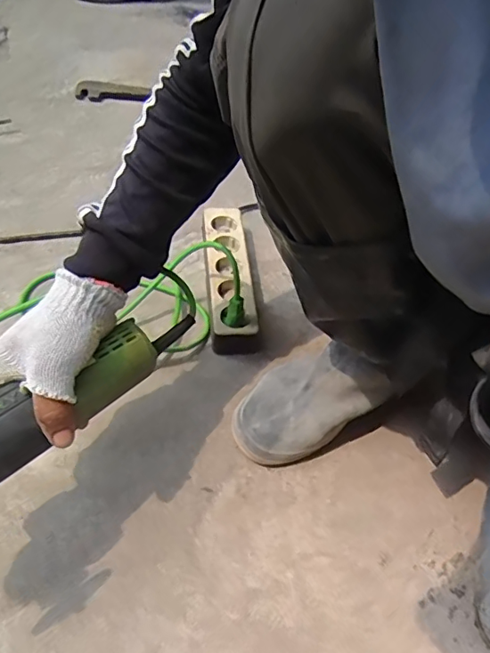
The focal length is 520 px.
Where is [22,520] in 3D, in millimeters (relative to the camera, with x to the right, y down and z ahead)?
(-216, 189, 502)

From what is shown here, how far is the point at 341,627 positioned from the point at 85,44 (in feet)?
3.665

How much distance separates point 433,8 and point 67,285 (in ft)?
1.045

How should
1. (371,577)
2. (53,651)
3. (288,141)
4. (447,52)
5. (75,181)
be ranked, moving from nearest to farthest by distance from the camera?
(447,52)
(288,141)
(53,651)
(371,577)
(75,181)

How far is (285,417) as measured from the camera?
0.552 metres

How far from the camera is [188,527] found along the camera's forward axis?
51.4 centimetres

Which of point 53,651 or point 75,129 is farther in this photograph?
point 75,129

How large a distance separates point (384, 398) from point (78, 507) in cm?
33.8

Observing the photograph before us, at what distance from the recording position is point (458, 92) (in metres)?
0.222

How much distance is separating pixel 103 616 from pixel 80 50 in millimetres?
1039

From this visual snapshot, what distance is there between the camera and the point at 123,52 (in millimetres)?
1086

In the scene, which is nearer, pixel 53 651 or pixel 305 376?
pixel 53 651

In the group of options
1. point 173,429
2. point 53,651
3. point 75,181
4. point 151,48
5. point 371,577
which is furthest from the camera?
point 151,48

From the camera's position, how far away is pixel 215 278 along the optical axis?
68.7cm

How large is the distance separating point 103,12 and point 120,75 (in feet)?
0.485

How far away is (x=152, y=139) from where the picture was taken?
434 mm

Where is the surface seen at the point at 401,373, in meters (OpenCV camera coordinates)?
(0.140, 0.042, 0.463)

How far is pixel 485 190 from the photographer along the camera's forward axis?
0.226 metres

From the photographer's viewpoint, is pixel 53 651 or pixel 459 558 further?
pixel 459 558

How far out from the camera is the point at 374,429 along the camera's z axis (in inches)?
23.79

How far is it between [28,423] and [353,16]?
0.346m

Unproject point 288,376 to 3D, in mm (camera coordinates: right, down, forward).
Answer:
(50, 58, 593)

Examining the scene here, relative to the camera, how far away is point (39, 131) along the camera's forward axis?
0.944 metres
